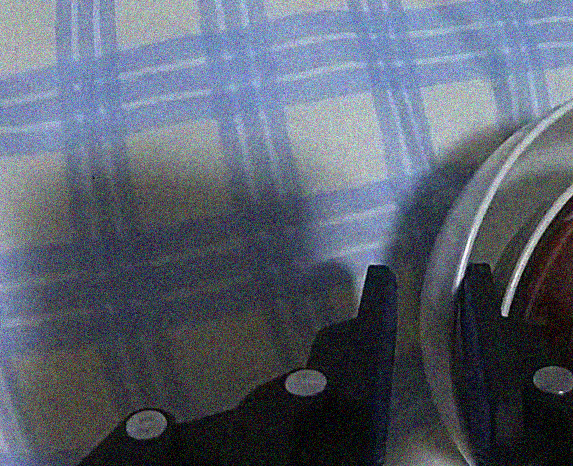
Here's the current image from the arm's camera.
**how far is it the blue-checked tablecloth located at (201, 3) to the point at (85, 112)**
5.1 centimetres

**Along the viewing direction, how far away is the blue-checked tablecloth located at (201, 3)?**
15.7 centimetres

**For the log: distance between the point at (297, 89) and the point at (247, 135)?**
2.1 centimetres

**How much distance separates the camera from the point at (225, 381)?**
14.9 centimetres

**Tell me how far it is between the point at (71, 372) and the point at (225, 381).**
4.6 centimetres

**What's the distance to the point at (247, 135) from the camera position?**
15.6 centimetres

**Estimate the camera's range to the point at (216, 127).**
15.5 centimetres

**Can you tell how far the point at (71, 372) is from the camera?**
14.1 centimetres

